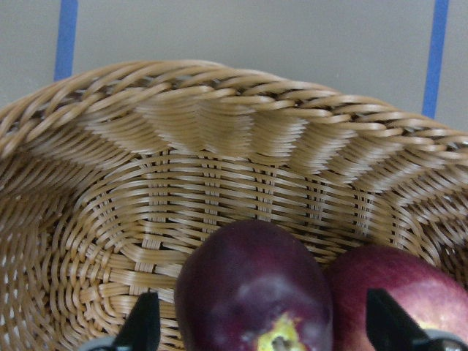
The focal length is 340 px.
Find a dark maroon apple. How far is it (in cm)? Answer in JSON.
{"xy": [252, 292], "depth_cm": 14.4}
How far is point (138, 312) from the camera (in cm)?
12.7
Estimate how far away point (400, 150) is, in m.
0.17
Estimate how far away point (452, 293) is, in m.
0.18
